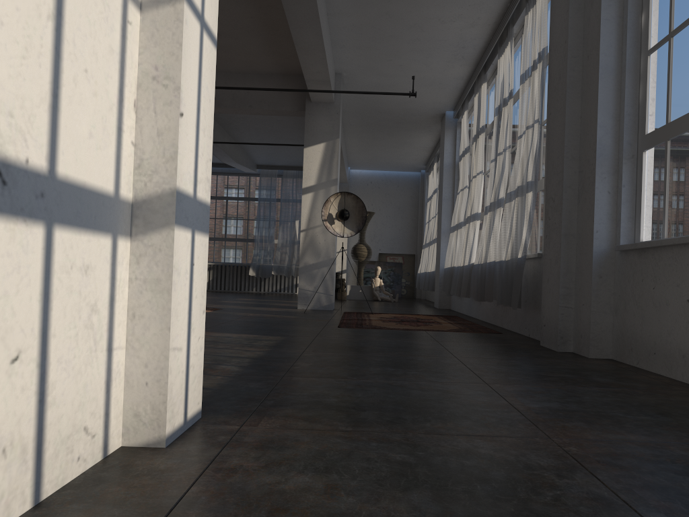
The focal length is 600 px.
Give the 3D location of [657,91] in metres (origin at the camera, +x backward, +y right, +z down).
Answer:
(-4.25, 2.05, -1.29)

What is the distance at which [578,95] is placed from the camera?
497cm

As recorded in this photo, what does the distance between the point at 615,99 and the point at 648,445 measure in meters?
3.32

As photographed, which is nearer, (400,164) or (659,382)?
(659,382)

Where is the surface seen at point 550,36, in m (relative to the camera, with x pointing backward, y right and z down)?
(-5.89, 1.79, -2.32)

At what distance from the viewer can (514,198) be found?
260 inches

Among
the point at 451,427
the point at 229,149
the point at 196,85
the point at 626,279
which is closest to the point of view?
the point at 196,85

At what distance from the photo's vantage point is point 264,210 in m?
18.7

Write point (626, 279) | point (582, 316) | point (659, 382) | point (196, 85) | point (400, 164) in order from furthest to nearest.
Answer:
1. point (400, 164)
2. point (582, 316)
3. point (626, 279)
4. point (659, 382)
5. point (196, 85)

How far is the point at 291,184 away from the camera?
1869 centimetres

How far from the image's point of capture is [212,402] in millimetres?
2492

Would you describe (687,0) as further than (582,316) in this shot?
No

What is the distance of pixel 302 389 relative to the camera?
286 centimetres

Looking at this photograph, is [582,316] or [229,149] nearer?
[582,316]

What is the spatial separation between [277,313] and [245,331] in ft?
9.63

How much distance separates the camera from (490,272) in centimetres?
738

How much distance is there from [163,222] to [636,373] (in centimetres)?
317

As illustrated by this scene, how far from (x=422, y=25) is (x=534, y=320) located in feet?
14.4

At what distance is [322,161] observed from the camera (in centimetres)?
997

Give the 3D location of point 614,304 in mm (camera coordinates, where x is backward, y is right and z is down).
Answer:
(-4558, 1873, 253)

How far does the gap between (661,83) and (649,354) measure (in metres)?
1.90

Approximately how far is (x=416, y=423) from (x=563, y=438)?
53cm

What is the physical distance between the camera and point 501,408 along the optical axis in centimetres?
259
